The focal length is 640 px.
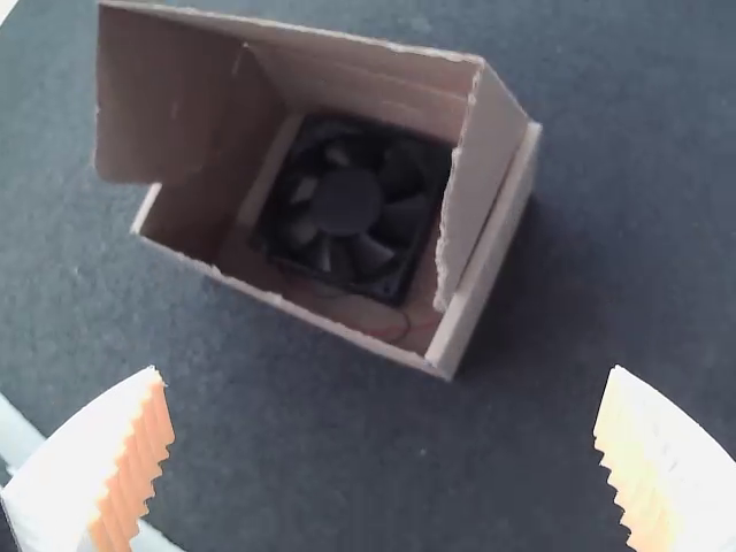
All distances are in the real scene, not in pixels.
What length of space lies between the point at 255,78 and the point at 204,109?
0.045m

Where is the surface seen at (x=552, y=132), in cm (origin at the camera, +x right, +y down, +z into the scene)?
(11.0, -9.8, 37.2)

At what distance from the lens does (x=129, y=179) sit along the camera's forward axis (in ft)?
0.972

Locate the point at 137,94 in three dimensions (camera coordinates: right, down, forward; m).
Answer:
(-0.116, -0.095, 0.275)

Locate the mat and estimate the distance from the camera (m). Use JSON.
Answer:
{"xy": [598, 231], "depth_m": 0.353}

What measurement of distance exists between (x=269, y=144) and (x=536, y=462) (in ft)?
0.840

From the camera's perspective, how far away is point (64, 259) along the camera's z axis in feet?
1.375

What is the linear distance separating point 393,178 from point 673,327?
189 millimetres

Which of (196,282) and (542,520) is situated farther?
(196,282)

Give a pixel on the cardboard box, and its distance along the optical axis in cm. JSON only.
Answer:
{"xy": [484, 173], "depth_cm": 25.6}

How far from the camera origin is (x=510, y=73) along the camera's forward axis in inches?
15.24

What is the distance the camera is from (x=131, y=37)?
253 mm

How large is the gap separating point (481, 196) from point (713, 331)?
0.593ft

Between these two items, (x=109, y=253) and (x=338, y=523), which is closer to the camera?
(x=338, y=523)

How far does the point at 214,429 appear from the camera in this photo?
369mm

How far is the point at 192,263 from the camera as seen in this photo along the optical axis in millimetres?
314

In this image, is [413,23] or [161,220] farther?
[413,23]

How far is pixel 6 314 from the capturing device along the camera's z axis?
1.384ft

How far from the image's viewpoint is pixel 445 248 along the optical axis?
0.251 meters
